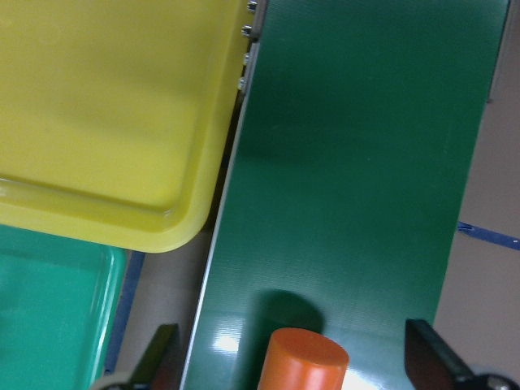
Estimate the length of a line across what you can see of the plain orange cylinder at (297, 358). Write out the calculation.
True span: about 4.6 cm
Opposite edges: (266, 358), (348, 358)
Apparent span = 348 - 266 = 82 px
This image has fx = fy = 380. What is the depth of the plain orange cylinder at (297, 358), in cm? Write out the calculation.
Depth = focal length * true span / apparent span = 380 * 4.6 / 82 = 21.3 cm
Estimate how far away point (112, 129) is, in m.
0.272
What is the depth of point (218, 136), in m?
0.257
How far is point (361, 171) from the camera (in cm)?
23.2
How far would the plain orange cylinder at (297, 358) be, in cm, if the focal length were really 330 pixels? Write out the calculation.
Depth = focal length * true span / apparent span = 330 * 4.6 / 82 = 18.5 cm
